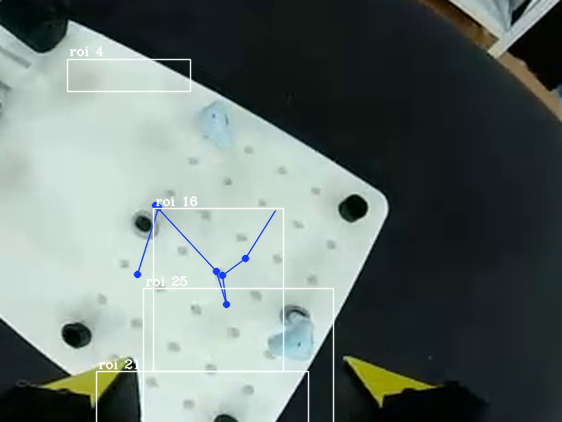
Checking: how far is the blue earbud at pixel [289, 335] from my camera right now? Roughly 5.5 inches.
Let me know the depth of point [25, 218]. Roughly 6.1 inches.
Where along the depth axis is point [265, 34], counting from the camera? Roughly 8.6 inches.
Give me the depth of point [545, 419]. Roughly 7.7 inches.
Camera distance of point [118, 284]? Roughly 6.3 inches.
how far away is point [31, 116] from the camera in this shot Roughly 6.6 inches.
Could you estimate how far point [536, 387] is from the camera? Roughly 7.9 inches.
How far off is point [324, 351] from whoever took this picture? Roughly 7.0 inches.
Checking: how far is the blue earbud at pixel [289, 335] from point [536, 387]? Roughly 8.0 inches.
